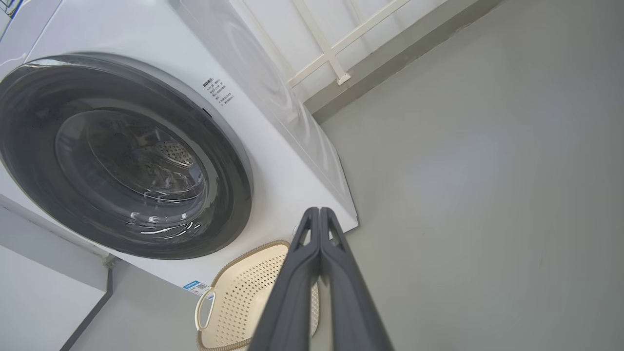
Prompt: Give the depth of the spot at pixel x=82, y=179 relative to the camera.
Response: I'd say 49.5 cm.

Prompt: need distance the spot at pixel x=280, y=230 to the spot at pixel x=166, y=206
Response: Estimated: 28.8 cm.

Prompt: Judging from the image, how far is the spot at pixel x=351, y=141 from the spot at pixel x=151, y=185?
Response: It comes to 68.0 cm.

